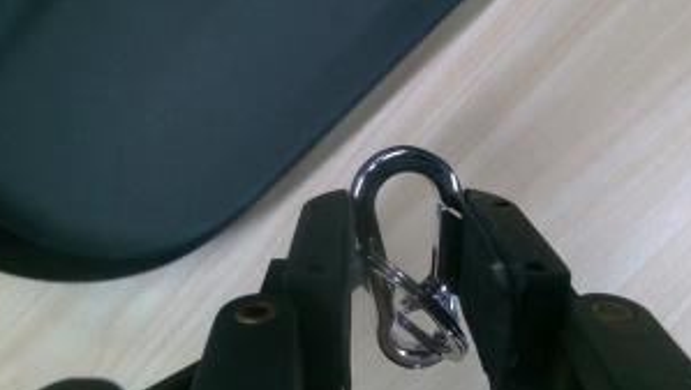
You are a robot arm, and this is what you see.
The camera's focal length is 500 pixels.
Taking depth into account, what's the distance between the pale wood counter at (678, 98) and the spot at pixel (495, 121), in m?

It comes to 0.071 metres.

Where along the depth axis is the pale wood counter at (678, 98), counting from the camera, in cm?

Approximately 18.6 centimetres.

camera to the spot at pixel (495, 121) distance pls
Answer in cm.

Close to 18.7 centimetres.

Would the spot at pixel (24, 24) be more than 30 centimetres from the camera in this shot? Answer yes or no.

no

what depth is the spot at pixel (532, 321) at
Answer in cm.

7.5 centimetres or so.

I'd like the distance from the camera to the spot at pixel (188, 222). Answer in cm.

About 19.2 centimetres from the camera.

